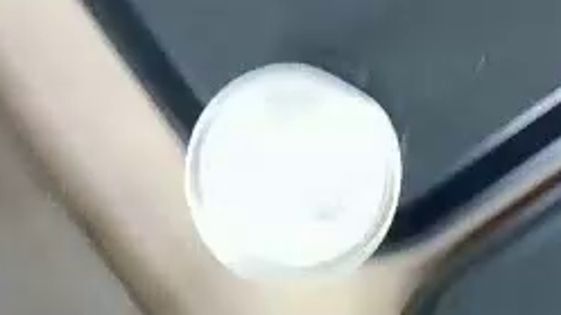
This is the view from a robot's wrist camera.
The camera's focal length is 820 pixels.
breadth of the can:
5.1 cm
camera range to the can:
19.1 cm
